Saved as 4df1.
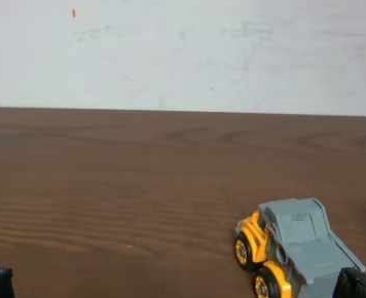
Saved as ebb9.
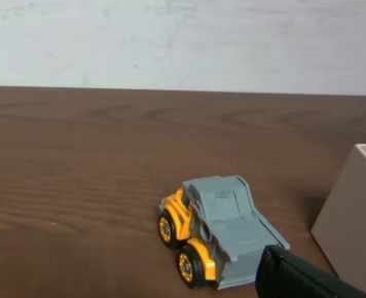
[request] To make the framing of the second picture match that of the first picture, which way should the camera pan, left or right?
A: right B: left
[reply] B
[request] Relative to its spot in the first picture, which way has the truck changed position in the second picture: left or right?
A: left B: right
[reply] A
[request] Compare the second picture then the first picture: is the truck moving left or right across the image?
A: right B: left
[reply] A
